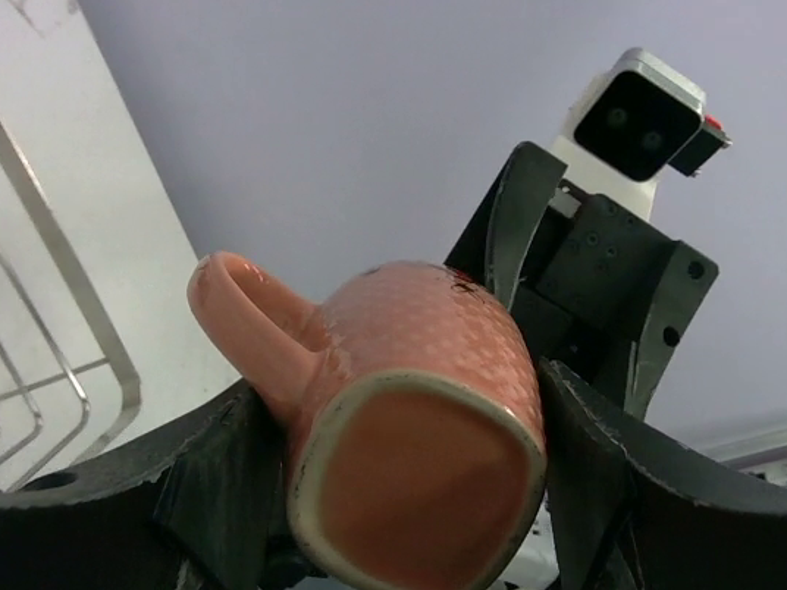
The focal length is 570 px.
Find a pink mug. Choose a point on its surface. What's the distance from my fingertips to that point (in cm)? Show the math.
Where the fingertips would meet: pixel (410, 398), depth: about 14.8 cm
Pink mug: pixel (398, 383), depth: about 9.7 cm
Ahead = object depth - fingertip depth = 9.7 - 14.8 = -5.1 cm
Right of the fingertips: about 0.1 cm
Down from the fingertips: about -1.1 cm
Distance = sqrt(ahead^2 + right^2 + down^2) = sqrt((-5.1)^2 + 0.1^2 + (-1.1)^2) = 5.2 cm
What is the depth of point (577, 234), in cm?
23.9
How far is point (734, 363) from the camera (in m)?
0.74
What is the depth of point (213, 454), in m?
0.10
